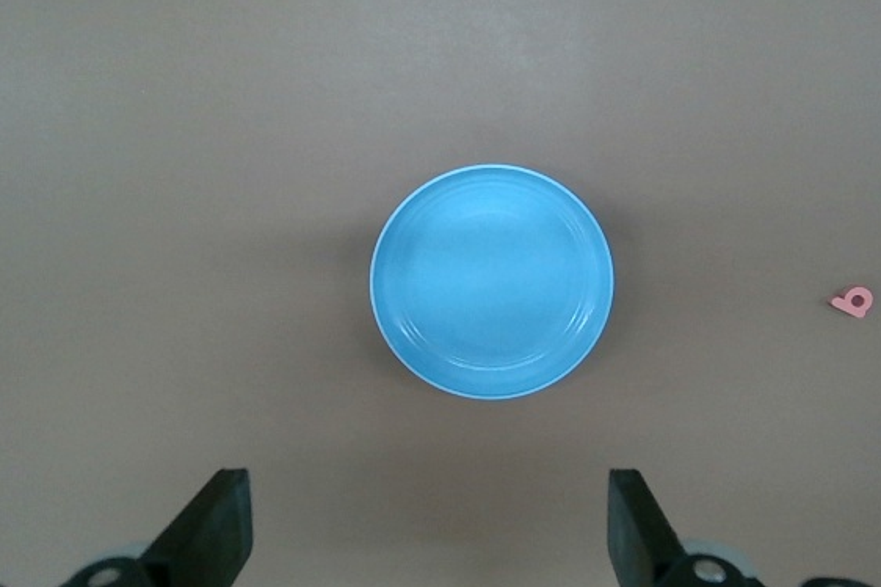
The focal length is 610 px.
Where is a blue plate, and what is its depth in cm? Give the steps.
Location: (493, 267)
Opposite edges: (370, 281), (612, 281)
Span in the image = 612 - 370 = 242 px
True span: about 19.6 cm
Depth = focal length * true span / span in the image = 610 * 19.6 / 242 = 49.4 cm
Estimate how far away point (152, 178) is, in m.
0.501
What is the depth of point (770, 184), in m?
0.498
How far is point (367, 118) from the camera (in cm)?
48.9
